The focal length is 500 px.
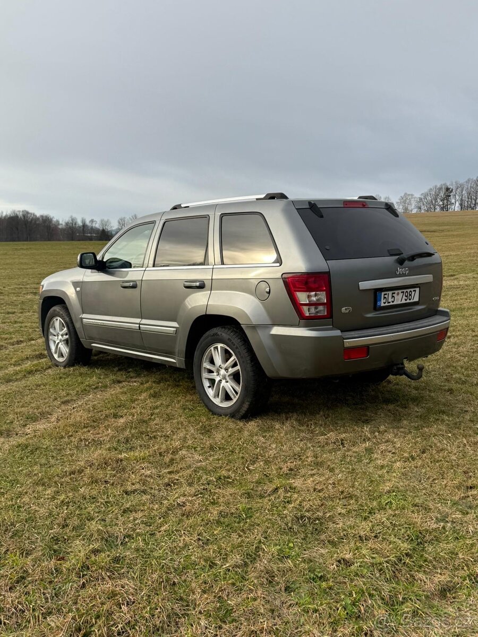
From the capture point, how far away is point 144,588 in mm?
2117

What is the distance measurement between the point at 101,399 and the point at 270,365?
6.19ft

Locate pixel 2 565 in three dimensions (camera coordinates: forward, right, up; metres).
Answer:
(2.29, -1.08, -1.13)

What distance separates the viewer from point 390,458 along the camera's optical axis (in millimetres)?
3318

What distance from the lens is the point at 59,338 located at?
609 centimetres

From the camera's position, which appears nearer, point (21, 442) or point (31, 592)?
point (31, 592)

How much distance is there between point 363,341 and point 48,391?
3.19m

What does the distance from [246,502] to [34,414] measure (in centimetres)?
238

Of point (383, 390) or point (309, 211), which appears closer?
point (309, 211)

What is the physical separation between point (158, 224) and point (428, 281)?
2.57 meters

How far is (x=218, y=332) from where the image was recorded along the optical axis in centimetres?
407

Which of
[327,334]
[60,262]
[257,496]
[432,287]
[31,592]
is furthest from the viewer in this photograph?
[60,262]

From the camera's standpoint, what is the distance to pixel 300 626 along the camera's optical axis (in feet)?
6.31

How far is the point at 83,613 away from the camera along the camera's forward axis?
1992mm

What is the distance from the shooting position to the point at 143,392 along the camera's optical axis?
4.97 meters

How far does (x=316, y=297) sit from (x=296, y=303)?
0.50 feet

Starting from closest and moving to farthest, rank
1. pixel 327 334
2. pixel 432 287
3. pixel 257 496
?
pixel 257 496, pixel 327 334, pixel 432 287

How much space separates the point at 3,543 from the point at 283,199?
2.88 meters

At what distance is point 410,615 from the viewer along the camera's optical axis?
1.97 metres

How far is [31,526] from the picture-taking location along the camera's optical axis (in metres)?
2.60

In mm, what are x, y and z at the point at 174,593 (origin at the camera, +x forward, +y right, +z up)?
(2090, -269, -1148)

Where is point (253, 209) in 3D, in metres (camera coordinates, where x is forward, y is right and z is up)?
(4.00, 0.11, 0.87)

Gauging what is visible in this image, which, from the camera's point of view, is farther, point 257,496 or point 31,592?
point 257,496
